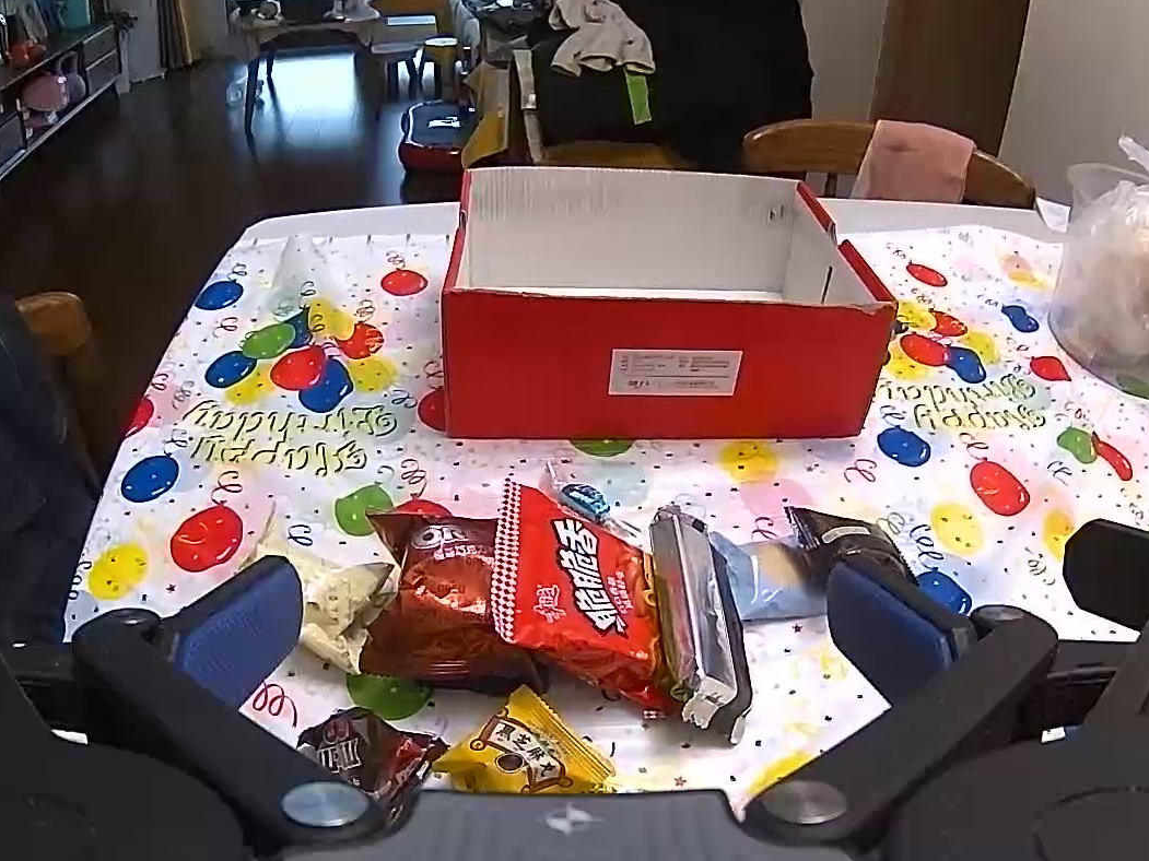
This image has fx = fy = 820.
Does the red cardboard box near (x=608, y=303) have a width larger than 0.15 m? Yes
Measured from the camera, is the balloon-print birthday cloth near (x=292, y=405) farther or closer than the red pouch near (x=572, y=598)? Farther
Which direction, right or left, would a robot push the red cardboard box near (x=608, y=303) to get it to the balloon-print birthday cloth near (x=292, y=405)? Left
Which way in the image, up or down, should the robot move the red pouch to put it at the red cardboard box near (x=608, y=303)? Up
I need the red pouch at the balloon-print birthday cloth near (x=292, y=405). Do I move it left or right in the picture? Left
